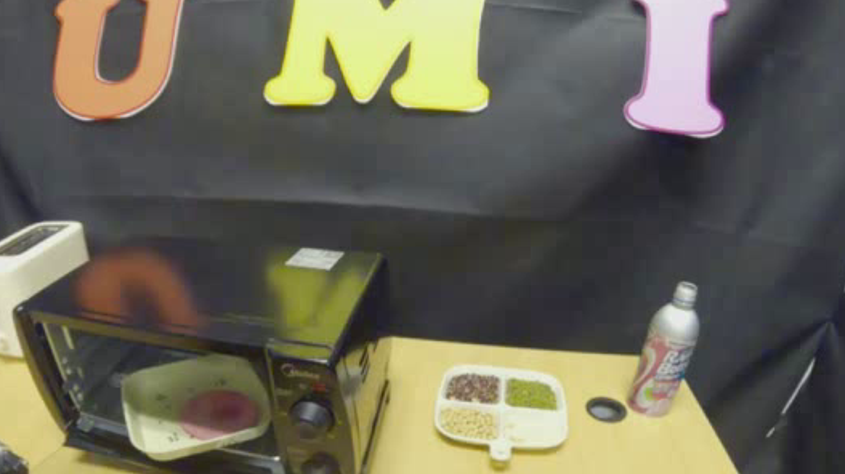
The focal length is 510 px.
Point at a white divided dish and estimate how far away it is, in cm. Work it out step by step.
Location: (504, 426)
Opposite edges: (434, 408), (566, 422)
Span in pixels = sqrt((566 - 434)^2 + (422 - 408)^2) = 133 px
True span: about 15.9 cm
Distance from the camera = focal length * true span / span in pixels = 510 * 15.9 / 133 = 61.0 cm
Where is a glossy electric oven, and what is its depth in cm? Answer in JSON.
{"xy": [204, 343], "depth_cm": 35.2}
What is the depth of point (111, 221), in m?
0.738
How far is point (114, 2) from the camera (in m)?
0.570
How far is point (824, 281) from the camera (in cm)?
76.9
